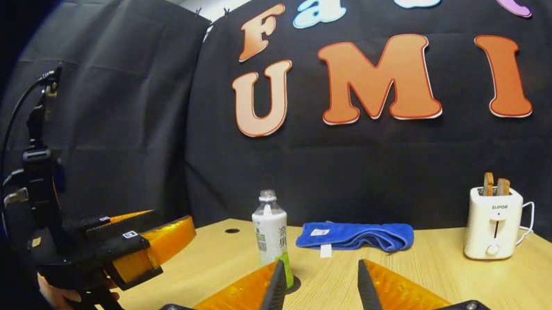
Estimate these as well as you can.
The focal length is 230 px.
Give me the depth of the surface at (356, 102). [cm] The surface at (356, 102) sits about 63.7 centimetres away.
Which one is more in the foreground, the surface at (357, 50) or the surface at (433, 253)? The surface at (433, 253) is nearer.
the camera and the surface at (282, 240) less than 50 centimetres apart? Yes
